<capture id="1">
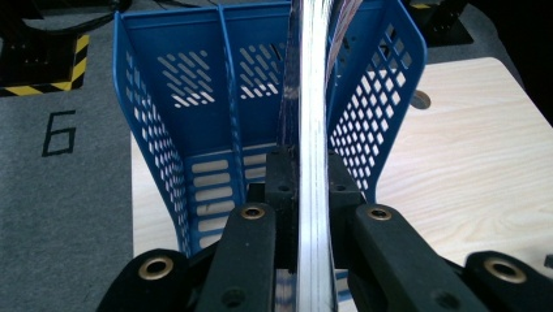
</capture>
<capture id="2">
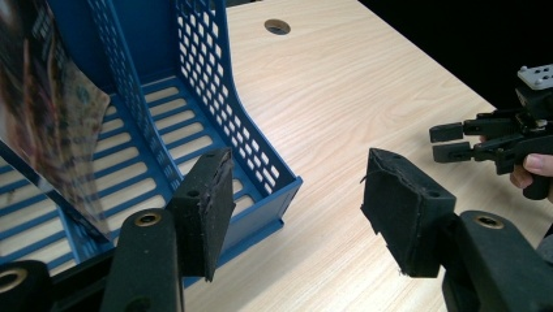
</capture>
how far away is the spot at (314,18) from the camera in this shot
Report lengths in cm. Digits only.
56.8

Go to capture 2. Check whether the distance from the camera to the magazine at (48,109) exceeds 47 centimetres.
No

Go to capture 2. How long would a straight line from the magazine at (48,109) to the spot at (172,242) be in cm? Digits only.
22.3

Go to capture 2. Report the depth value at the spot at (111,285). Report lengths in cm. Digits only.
5.1

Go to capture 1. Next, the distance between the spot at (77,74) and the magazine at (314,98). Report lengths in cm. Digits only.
151.9

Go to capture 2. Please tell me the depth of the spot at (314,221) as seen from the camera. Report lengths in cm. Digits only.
32.6

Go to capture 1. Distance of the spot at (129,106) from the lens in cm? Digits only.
22.2

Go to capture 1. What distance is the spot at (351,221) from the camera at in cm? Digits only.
7.8

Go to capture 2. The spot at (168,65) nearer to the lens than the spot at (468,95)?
Yes

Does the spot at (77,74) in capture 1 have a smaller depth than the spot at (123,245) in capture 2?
No

